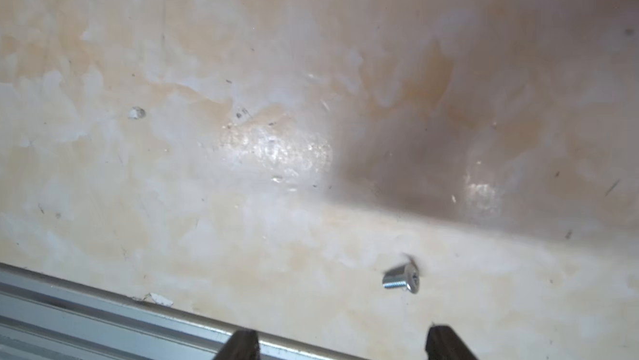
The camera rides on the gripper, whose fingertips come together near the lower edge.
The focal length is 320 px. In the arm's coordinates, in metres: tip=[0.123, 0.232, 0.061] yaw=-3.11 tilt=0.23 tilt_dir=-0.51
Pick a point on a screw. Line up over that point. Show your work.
Screw: pixel (400, 276)
Going straight down, the gripper lands at: (363, 245)
Gap right in the picture ~ 0.018 m
Gap up in the picture ~ -0.012 m
Picture right, in the arm's axes = (cos(yaw), sin(yaw)) = (cos(-3.11), sin(-3.11)) = (-1.000, -0.032)
Picture up, in the arm's axes = (-sin(yaw), cos(yaw)) = (0.032, -1.000)
Move = gap right * picture right + gap up * picture up = 0.018 * (-1.000, -0.032) + (-0.012) * (0.032, -1.000) = (-0.018, 0.011) m
Goal = tip + move = (0.123, 0.232) + (-0.018, 0.011) = (0.105, 0.243) m
Distance to move = sqrt((-0.018)**2 + 0.011**2) = 0.021 m
Lined up before the move (within 0.02 m)? 0.021 >= 0.02, so no
